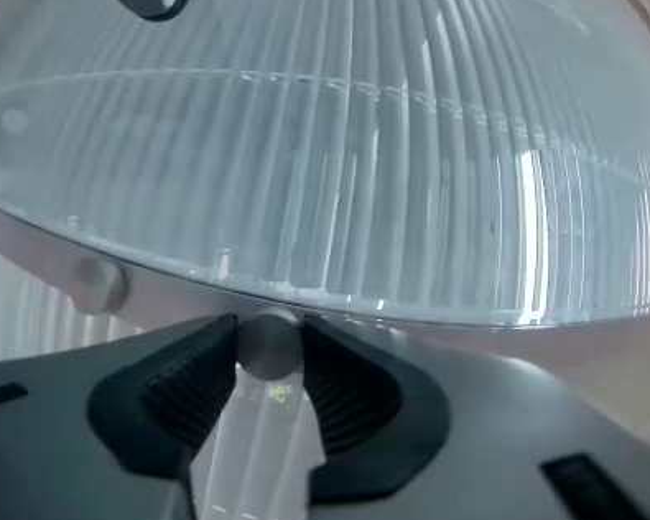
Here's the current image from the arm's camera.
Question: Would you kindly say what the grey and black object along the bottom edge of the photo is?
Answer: It is the gripper, with its two fingers reaching in from either side.

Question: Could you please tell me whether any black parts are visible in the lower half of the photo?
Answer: Yes, there are black parts in the lower half of the photo.

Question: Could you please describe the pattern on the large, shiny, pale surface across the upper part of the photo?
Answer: It has a pattern of long, roughly parallel ridges or stripes running up and down it.

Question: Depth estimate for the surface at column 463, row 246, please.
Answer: 0.167 metres

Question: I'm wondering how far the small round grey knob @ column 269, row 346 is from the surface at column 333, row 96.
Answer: 0.168 metres

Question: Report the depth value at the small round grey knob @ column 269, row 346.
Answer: 0.118 metres

